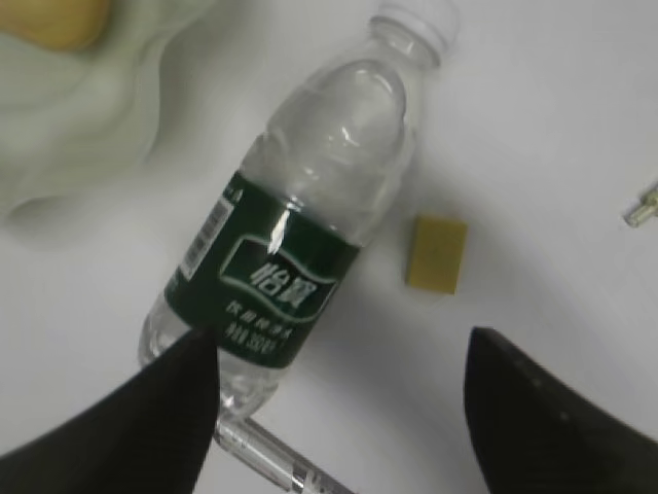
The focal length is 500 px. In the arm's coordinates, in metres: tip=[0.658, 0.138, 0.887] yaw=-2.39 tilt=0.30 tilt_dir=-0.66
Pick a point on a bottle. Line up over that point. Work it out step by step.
Bottle: at (299, 216)
Where the gripper would land: (347, 280)
Error right in the picture ≈ -0.015 m
Error up in the picture ≈ 0.032 m
Picture right, in the arm's axes = (cos(yaw), sin(yaw)) = (cos(-2.39), sin(-2.39)) = (-0.731, -0.683)
Picture up, in the arm's axes = (-sin(yaw), cos(yaw)) = (0.683, -0.731)
Move = error right × picture right + error up × picture up = -0.015 × (-0.731, -0.683) + 0.032 × (0.683, -0.731) = (0.033, -0.013) m
Goal = tip + move = (0.658, 0.138) + (0.033, -0.013) = (0.691, 0.125) m
Distance to move = √(0.033² + (-0.013)²) = 0.035 m
Lined up to begin with (within 0.02 m)? 0.035 ≥ 0.02, so no
